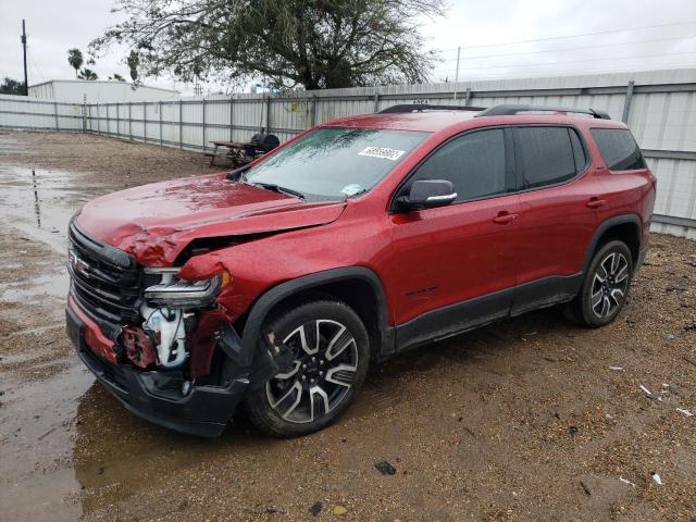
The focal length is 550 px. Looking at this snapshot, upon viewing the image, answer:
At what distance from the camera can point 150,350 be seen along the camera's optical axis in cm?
269

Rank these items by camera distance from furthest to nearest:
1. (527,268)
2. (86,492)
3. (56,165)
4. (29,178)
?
(56,165)
(29,178)
(527,268)
(86,492)

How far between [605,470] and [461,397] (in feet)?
3.21

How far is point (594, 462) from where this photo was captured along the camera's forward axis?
303 cm

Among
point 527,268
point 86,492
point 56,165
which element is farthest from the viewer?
point 56,165

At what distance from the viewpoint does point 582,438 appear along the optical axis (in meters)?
3.26

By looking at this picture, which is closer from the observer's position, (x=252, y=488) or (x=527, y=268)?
(x=252, y=488)

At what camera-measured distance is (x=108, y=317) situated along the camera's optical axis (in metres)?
2.94

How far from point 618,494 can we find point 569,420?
0.70 meters

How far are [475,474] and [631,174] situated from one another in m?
3.42

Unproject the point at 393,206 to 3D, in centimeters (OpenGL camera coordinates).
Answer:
(28, 33, -333)

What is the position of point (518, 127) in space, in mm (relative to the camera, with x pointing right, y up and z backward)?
(1294, 1013, -4148)

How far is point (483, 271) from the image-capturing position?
149 inches

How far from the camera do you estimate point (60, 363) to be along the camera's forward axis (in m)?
3.92

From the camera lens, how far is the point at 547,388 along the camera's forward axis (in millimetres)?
3854

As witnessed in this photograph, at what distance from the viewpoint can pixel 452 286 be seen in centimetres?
363

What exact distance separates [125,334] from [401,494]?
1.59m

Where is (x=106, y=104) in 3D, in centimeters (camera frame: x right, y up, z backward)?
(-1655, 1068, -3734)

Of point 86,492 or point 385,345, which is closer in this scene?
point 86,492

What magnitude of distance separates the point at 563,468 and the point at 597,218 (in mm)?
2351

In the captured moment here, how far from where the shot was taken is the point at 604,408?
3617mm

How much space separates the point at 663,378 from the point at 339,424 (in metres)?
2.52

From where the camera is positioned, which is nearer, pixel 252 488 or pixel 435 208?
pixel 252 488
